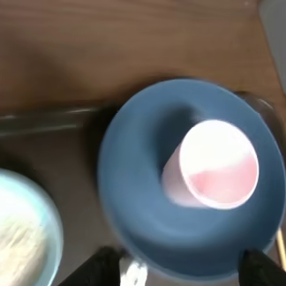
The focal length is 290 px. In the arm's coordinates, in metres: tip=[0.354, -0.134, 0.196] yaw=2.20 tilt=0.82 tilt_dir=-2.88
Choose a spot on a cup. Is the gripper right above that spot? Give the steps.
Cup: pixel (215, 167)
Where the gripper would land: (98, 250)
Error right in the image ≈ 0.080 m
Error up in the image ≈ 0.069 m
Image right, in the arm's axes = (cos(yaw), sin(yaw)) = (cos(2.20), sin(2.20)) = (-0.589, 0.808)
Image up, in the arm's axes = (-sin(yaw), cos(yaw)) = (-0.808, -0.589)
Move = error right · image right + error up · image up = 0.080 · (-0.589, 0.808) + 0.069 · (-0.808, -0.589) = (-0.103, 0.024) m
Goal = tip + move = (0.354, -0.134) + (-0.103, 0.024) = (0.251, -0.110) m
Length of the move = √((-0.103)² + 0.024²) = 0.106 m
Lined up (within 0.02 m)? 0.106 ≥ 0.02, so no
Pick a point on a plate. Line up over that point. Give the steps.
Plate: pixel (140, 159)
Where the gripper would land: (98, 250)
Error right in the image ≈ 0.034 m
Error up in the image ≈ 0.094 m
Image right, in the arm's axes = (cos(yaw), sin(yaw)) = (cos(2.20), sin(2.20)) = (-0.589, 0.808)
Image up, in the arm's axes = (-sin(yaw), cos(yaw)) = (-0.808, -0.589)
Move = error right · image right + error up · image up = 0.034 · (-0.589, 0.808) + 0.094 · (-0.808, -0.589) = (-0.096, -0.028) m
Goal = tip + move = (0.354, -0.134) + (-0.096, -0.028) = (0.258, -0.162) m
Length of the move = √((-0.096)² + (-0.028)²) = 0.100 m
Lined up already (within 0.02 m)? 0.100 ≥ 0.02, so no
